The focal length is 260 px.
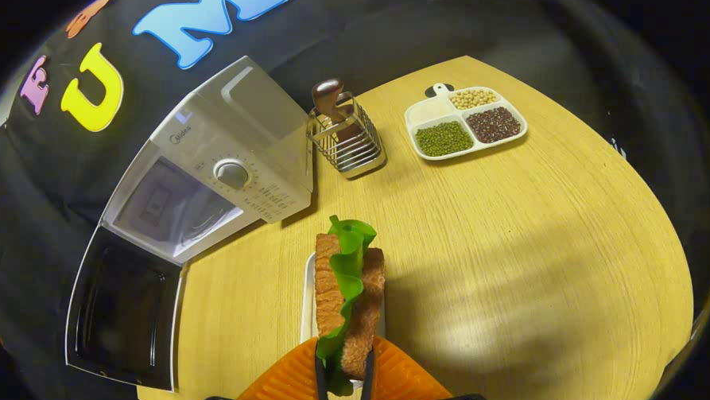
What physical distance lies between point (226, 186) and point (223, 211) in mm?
157

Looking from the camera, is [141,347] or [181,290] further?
[181,290]

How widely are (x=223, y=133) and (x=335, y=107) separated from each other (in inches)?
4.90

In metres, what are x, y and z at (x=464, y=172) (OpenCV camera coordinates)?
(0.127, -0.038, 0.274)

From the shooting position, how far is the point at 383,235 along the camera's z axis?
27.8 cm

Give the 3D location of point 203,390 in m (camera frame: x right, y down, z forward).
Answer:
(-0.254, 0.350, 0.246)

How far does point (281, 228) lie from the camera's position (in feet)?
1.26

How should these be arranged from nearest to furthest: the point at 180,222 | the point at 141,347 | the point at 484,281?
the point at 484,281, the point at 141,347, the point at 180,222

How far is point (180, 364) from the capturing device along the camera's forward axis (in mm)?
308

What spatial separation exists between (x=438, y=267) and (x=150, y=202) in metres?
0.59

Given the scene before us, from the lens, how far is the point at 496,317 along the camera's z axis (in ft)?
0.54

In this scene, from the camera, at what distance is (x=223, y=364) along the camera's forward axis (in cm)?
26.5

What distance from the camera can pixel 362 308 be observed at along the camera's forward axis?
0.11 meters

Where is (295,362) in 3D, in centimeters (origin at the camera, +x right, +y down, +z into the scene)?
(-2.6, 8.2, 9.0)

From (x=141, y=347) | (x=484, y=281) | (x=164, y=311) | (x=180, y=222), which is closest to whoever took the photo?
(x=484, y=281)

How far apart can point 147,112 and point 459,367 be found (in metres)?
0.84

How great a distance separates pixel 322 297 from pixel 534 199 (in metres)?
0.23

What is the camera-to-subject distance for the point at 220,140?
9.73 inches

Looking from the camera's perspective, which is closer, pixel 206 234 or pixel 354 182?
pixel 354 182

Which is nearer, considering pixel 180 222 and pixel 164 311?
pixel 164 311

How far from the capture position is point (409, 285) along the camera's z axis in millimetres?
227

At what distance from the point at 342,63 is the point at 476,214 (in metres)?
0.47

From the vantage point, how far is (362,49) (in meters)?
0.47
